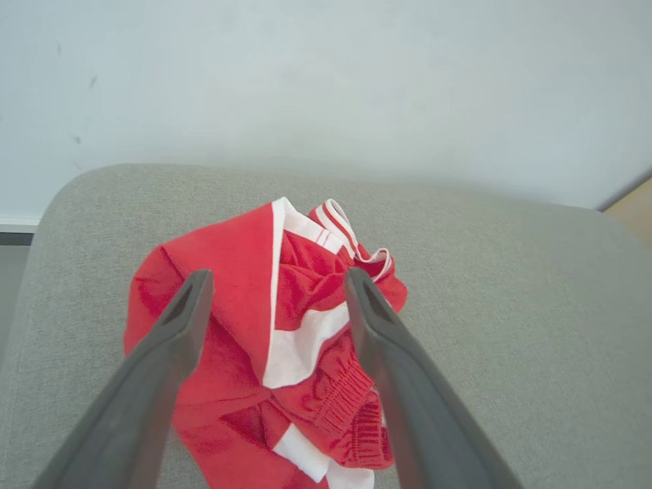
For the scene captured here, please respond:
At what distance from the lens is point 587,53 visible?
0.488 metres

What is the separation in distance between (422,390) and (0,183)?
0.681m

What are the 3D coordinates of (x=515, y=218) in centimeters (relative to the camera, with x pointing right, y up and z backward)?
(24.2, 3.3, -45.3)

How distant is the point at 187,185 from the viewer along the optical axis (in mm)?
311

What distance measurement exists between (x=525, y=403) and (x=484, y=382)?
0.131 ft

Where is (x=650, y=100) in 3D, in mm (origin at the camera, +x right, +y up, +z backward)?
(515, 228, -569)

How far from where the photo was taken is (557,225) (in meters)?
0.479

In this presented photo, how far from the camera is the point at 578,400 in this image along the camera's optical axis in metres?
0.305

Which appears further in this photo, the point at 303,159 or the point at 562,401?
the point at 303,159

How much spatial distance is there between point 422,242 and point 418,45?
26.1 centimetres

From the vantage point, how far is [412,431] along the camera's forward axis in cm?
6.4

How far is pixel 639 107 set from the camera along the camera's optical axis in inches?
22.75

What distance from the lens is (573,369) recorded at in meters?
0.325

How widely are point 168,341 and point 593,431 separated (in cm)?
37.3

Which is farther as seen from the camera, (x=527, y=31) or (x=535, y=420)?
(x=527, y=31)

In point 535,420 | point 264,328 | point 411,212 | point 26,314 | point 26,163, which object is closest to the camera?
point 264,328

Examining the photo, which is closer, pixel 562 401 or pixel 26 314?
pixel 26 314

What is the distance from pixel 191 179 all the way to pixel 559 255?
0.441 metres

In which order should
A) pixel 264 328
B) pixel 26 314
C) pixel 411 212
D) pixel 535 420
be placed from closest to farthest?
pixel 264 328
pixel 26 314
pixel 535 420
pixel 411 212

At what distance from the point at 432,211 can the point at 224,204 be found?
23.8 cm

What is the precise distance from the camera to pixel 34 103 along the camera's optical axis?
15.64 inches

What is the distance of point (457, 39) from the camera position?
0.446m

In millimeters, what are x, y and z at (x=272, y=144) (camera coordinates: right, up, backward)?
(-83, 155, -522)
